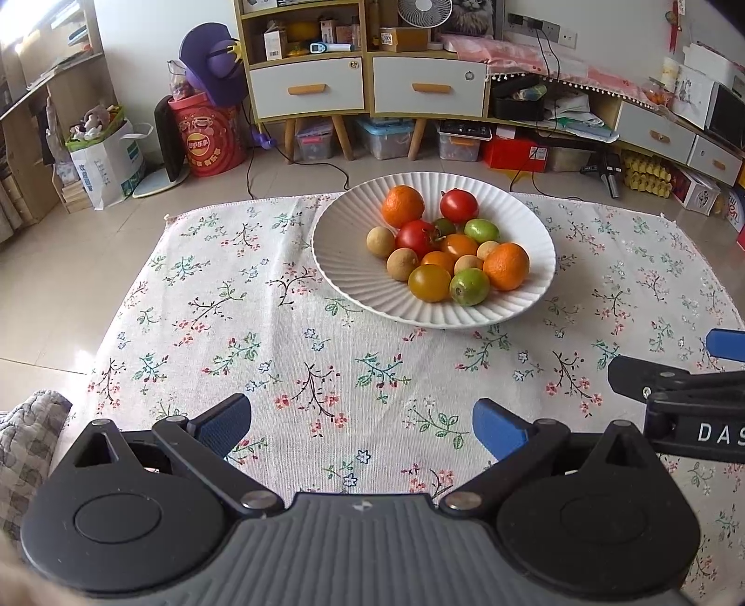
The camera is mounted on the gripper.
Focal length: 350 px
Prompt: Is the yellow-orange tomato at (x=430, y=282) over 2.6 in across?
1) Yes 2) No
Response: 2)

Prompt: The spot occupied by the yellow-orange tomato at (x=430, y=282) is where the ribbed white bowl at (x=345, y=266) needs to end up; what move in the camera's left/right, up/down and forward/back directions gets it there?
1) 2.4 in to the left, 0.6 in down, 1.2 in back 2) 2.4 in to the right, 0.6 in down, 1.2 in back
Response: 2)

